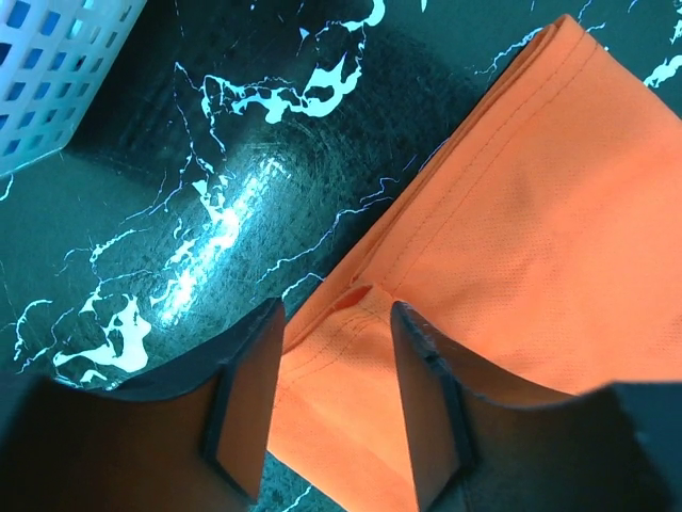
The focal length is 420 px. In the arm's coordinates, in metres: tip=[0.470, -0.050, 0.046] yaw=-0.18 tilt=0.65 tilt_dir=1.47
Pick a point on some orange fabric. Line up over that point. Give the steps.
Orange fabric: at (534, 239)
Going straight down, the gripper lands at: (339, 302)
Offset right in the picture ≈ 0.075 m
Offset up in the picture ≈ 0.026 m
Picture right, in the arm's axes = (cos(yaw), sin(yaw)) = (cos(-0.18), sin(-0.18)) = (0.984, -0.179)
Picture up, in the arm's axes = (-sin(yaw), cos(yaw)) = (0.179, 0.984)
Move = offset right × picture right + offset up × picture up = 0.075 × (0.984, -0.179) + 0.026 × (0.179, 0.984) = (0.078, 0.012) m
Goal = tip + move = (0.470, -0.050) + (0.078, 0.012) = (0.548, -0.038) m
Length of the move = √(0.078² + 0.012²) = 0.079 m
Lined up to begin with (within 0.02 m)? 0.079 ≥ 0.02, so no
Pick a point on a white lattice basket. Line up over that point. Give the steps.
White lattice basket: at (60, 45)
Going straight down, the gripper lands at: (339, 302)
Offset right in the picture ≈ -0.082 m
Offset up in the picture ≈ 0.086 m
Picture right, in the arm's axes = (cos(yaw), sin(yaw)) = (cos(-0.18), sin(-0.18)) = (0.984, -0.179)
Picture up, in the arm's axes = (-sin(yaw), cos(yaw)) = (0.179, 0.984)
Move = offset right × picture right + offset up × picture up = -0.082 × (0.984, -0.179) + 0.086 × (0.179, 0.984) = (-0.065, 0.099) m
Goal = tip + move = (0.470, -0.050) + (-0.065, 0.099) = (0.405, 0.049) m
Length of the move = √((-0.065)² + 0.099²) = 0.118 m
Lined up to begin with (within 0.02 m)? 0.118 ≥ 0.02, so no
